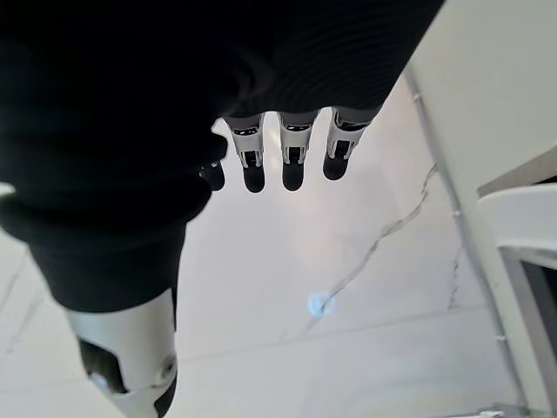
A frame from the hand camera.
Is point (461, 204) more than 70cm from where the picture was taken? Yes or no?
No.
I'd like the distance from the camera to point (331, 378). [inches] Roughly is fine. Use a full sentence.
The z-distance from the camera to point (331, 378) is 21in.
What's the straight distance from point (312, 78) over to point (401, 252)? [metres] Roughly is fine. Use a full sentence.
In the real scene, point (312, 78) and point (401, 252) are separated by 0.48m, point to point.
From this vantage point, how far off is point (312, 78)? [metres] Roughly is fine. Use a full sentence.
The estimated depth of point (312, 78) from the camera is 0.09m.
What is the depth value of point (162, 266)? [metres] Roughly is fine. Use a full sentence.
Measured from the camera, point (162, 266) is 0.06m away.
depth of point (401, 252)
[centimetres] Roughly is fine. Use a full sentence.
Point (401, 252) sits 49cm from the camera.
